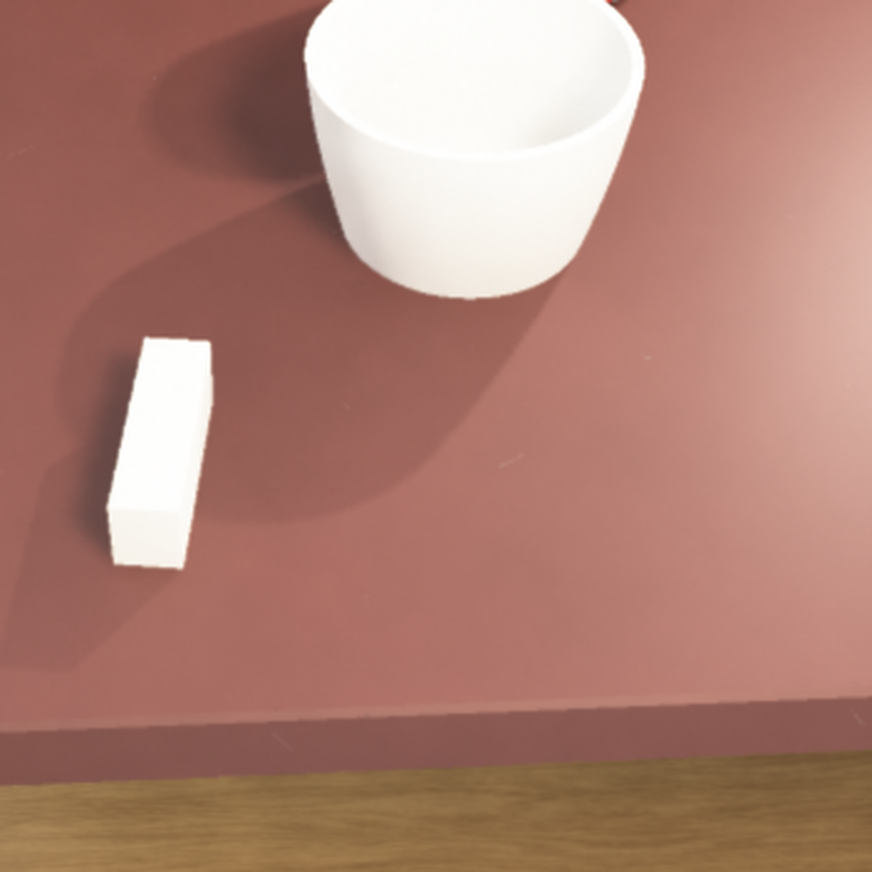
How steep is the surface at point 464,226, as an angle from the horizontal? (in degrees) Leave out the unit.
80
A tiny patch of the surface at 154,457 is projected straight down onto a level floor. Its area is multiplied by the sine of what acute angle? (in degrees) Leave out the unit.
90
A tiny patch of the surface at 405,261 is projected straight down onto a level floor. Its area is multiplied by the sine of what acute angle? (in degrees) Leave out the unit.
13
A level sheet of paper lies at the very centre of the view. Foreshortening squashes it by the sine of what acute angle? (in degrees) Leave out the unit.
47
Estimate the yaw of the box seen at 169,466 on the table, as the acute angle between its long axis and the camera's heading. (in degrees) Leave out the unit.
0
